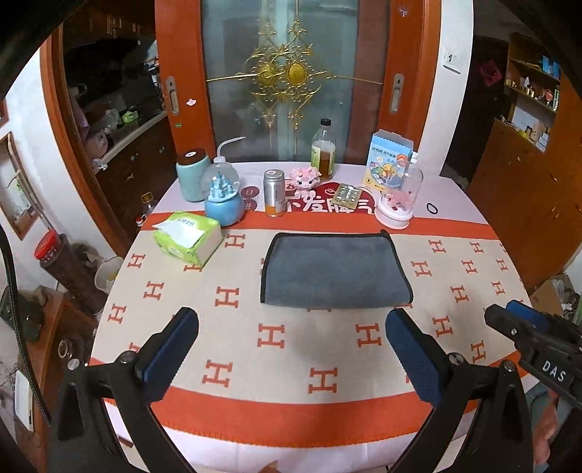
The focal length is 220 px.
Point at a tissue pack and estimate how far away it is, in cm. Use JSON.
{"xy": [189, 237], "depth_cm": 43.4}
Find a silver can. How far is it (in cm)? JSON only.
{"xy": [275, 193], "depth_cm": 52.4}
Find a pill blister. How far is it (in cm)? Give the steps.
Location: (347, 197)
Edge pixels: (335, 192), (359, 199)
Apparent size = √((359 − 335)² + (199 − 192)²) = 25 px
Physical size ≈ 7.4 cm
Depth = focal length × physical size / apparent size = 220 × 7.4 / 25 = 65.1 cm
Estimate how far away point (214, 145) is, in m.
0.746
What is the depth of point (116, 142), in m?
1.085
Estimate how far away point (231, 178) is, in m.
0.499
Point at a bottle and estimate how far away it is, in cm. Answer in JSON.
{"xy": [323, 151], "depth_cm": 61.4}
